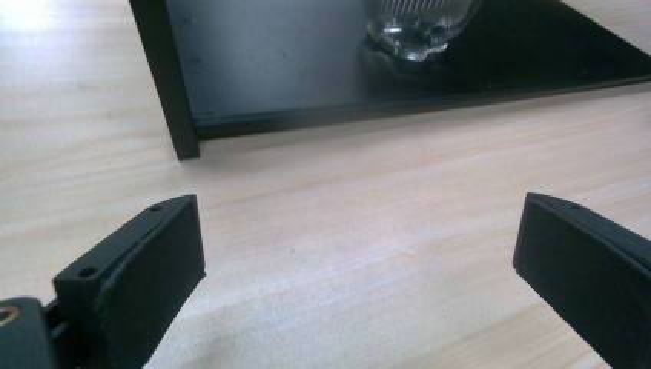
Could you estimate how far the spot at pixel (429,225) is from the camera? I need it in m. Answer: 0.160 m, roughly.
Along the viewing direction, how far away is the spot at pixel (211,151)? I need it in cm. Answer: Maybe 16.8 cm.
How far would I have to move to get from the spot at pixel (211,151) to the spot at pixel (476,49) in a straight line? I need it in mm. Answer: About 216 mm, straight-line.
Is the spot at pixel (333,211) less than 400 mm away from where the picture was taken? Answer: Yes.
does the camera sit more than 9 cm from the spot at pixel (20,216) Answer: Yes.
